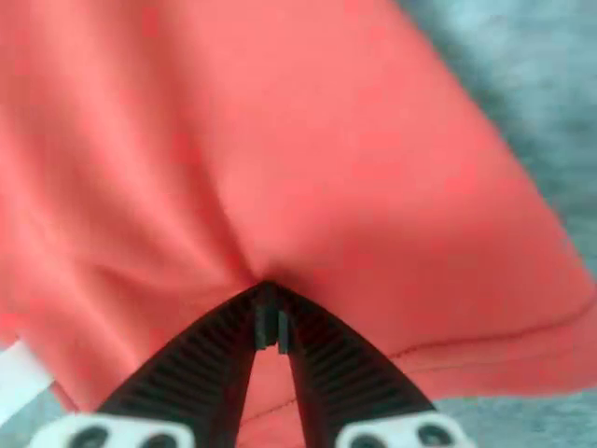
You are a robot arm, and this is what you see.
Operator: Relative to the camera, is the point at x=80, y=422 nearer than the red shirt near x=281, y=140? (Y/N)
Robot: Y.
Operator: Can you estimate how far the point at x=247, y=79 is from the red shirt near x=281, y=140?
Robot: 1.6 cm.
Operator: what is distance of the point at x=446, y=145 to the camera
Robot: 9.1 cm.
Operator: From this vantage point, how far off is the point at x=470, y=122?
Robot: 8.8 cm.
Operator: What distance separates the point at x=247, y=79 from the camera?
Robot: 9.6 cm.
